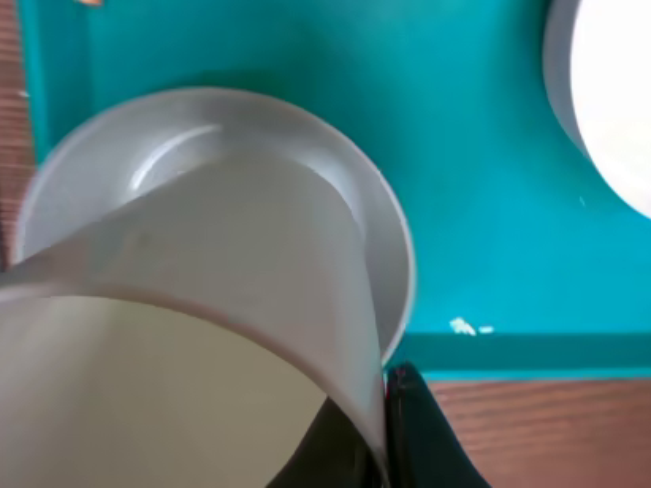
In the left-right direction, the smaller dish at (x=175, y=130) is displaced from the claw by 66 millimetres to the left.
For the jaws to point directly at the smaller dish at (x=175, y=130), the camera frame direction is up.
The smaller dish at (x=175, y=130) has a depth from the camera of 166 millimetres.
